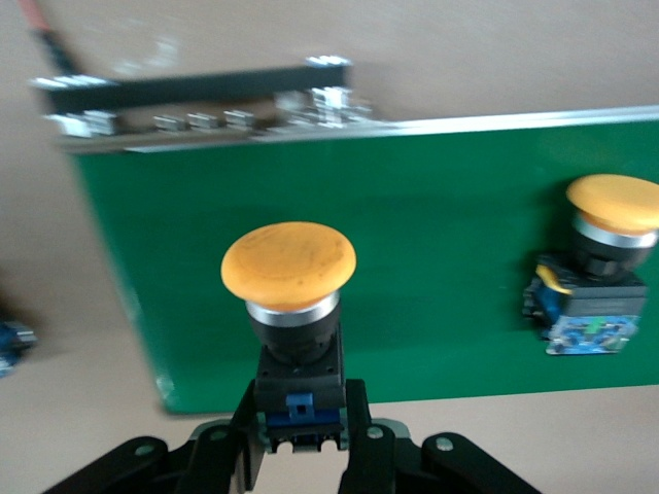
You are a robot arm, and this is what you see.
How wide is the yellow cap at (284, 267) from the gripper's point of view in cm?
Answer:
About 3.9 centimetres.
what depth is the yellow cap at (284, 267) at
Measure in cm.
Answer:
It's roughly 11.4 centimetres from the lens.
